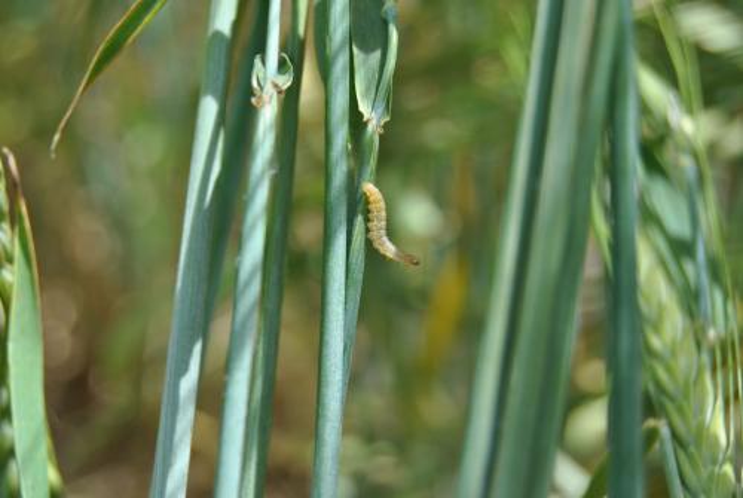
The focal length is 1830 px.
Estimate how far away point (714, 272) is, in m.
0.268
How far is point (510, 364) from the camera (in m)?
0.211
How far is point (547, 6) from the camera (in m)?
0.212
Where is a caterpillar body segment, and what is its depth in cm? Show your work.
Location: (381, 228)
Edges: (363, 183), (398, 262)
Apparent size = sqrt((398 - 363)^2 + (262 - 183)^2) = 86 px
True size ≈ 1.1 cm
Distance = focal length * true size / apparent size = 1830 * 1.1 / 86 = 23.4 cm
